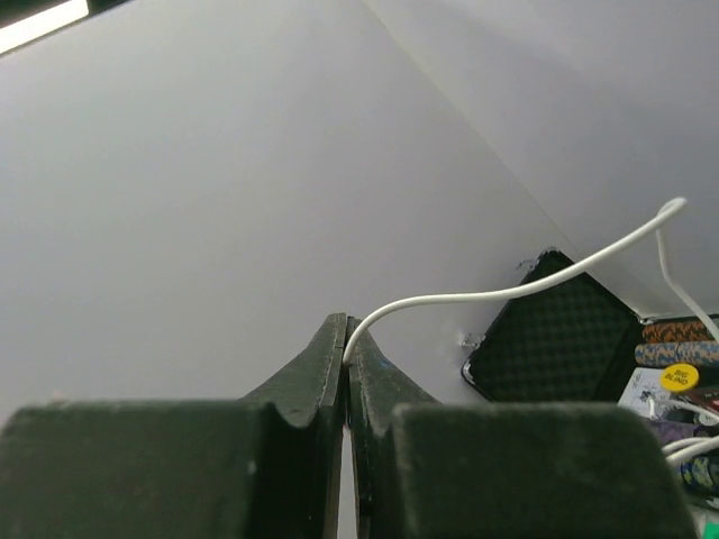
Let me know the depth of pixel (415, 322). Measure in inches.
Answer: That's 27 in.
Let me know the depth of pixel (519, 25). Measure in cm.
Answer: Approximately 64 cm.
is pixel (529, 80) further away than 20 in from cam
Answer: Yes.
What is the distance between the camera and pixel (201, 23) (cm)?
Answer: It's roughly 67 cm from the lens.
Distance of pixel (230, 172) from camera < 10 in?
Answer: No.
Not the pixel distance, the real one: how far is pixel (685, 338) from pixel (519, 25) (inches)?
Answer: About 21 in apart.
